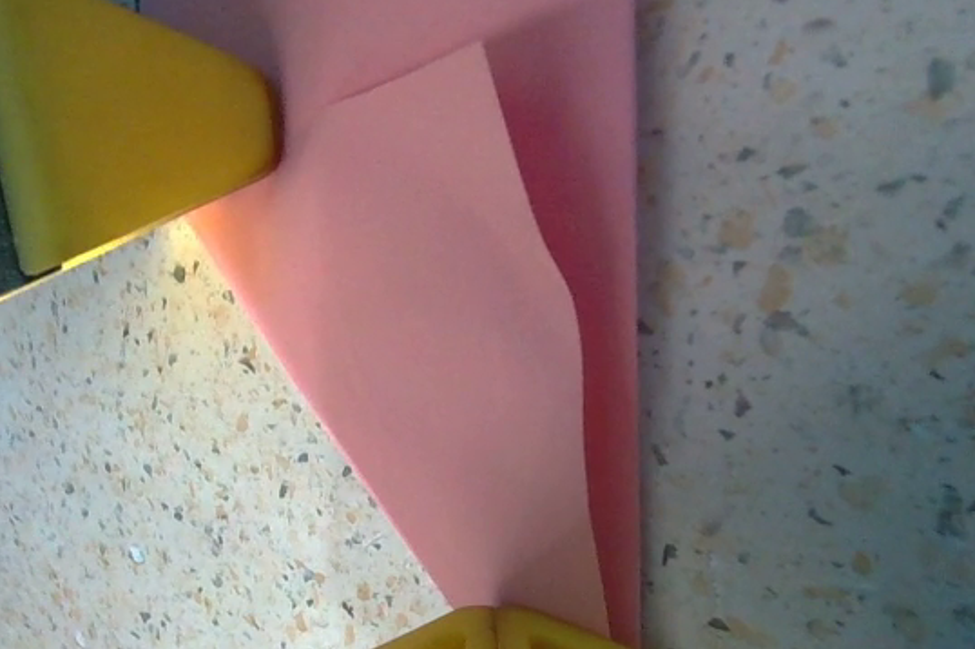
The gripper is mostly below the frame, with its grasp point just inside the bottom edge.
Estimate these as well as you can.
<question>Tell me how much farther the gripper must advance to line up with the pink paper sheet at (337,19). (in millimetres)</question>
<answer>Roughly 41 mm.</answer>
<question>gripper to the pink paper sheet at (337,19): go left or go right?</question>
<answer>Left.</answer>
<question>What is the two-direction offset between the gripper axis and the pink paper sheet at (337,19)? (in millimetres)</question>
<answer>Left by 23 mm; up by 74 mm.</answer>
